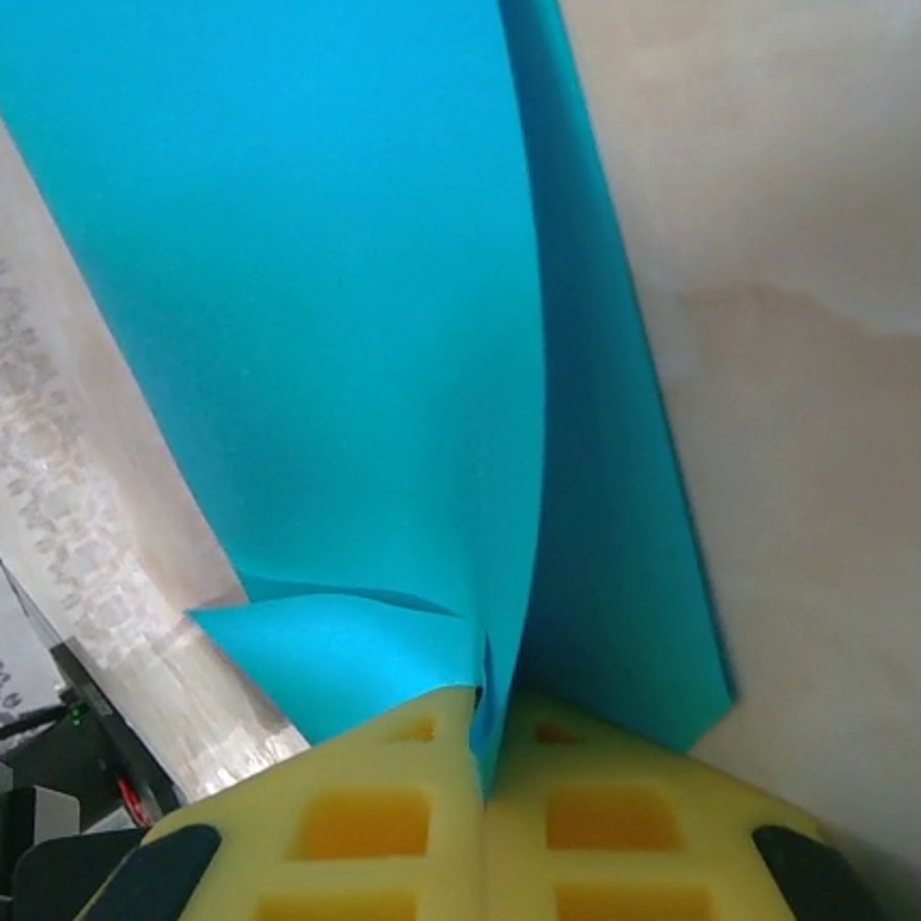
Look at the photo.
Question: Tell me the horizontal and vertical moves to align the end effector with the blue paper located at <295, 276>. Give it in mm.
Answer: left: 21, then up: 47

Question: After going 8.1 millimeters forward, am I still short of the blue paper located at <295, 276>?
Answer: Yes.

